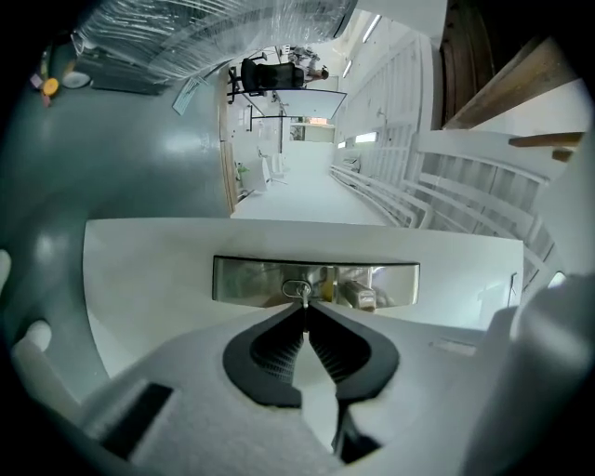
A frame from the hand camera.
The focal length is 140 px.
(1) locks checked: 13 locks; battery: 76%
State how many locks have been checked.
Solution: 13 locks
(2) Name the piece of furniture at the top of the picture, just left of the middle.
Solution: It is a black office chair.
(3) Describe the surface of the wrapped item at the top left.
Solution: It is covered in shiny, wrinkled clear plastic with many streaky highlights.
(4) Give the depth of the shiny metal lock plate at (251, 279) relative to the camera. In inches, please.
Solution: 7.4 inches.
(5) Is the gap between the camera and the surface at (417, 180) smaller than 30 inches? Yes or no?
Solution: No.
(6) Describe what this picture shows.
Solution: A wide-angle view from a gripper shows its black jaws at a shiny metal plate on a white panel, with a bright room behind containing a grey-green floor, white slatted furniture and an office chair.
